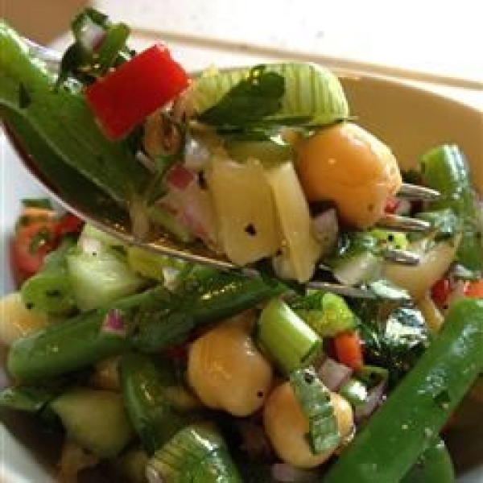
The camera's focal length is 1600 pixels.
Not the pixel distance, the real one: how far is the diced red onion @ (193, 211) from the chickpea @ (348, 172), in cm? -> That's roughly 2.0 cm.
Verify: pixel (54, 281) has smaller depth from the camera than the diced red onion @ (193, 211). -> no
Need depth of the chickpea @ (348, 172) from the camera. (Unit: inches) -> The camera is 7.9 in from the chickpea @ (348, 172).
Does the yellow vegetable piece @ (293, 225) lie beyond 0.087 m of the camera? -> yes
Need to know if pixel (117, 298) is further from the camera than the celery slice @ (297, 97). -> yes
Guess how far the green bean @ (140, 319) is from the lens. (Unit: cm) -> It's about 22.6 cm away.
